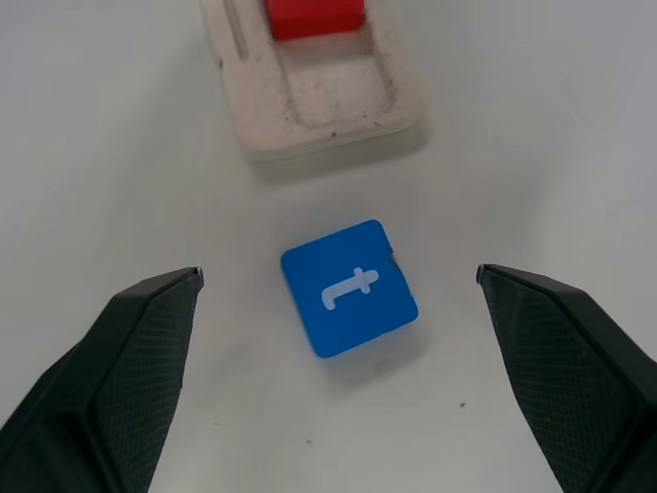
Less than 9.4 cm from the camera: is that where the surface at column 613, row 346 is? Yes
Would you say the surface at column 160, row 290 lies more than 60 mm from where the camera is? Yes
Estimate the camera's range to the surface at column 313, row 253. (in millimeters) It's roughly 129 mm from the lens.
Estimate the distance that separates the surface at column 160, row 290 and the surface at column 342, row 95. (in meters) It comes to 0.103 m.
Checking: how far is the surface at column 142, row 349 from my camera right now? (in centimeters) Roughly 6.9 cm.
